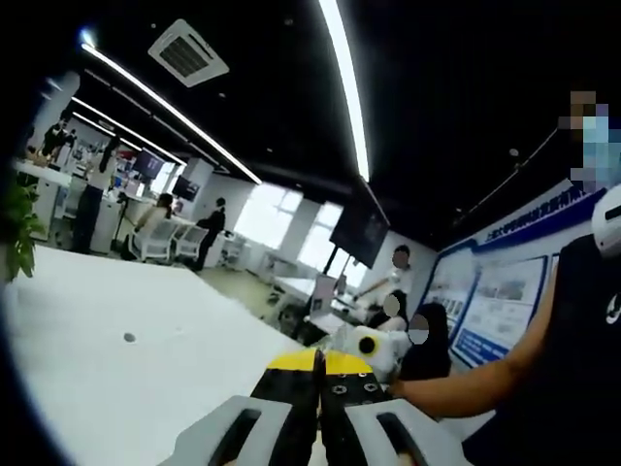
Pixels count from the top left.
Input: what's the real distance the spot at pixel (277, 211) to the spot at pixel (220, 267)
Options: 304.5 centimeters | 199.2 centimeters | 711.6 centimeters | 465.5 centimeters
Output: 199.2 centimeters
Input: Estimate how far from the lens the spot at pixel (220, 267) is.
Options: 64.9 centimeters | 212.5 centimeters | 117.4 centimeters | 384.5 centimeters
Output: 384.5 centimeters
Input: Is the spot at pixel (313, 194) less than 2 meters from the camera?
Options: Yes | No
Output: No
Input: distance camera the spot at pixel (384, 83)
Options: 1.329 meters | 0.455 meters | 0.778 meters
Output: 1.329 meters
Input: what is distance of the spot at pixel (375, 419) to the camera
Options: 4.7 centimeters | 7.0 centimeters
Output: 4.7 centimeters
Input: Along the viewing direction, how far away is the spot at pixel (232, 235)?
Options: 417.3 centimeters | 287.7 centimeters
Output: 417.3 centimeters
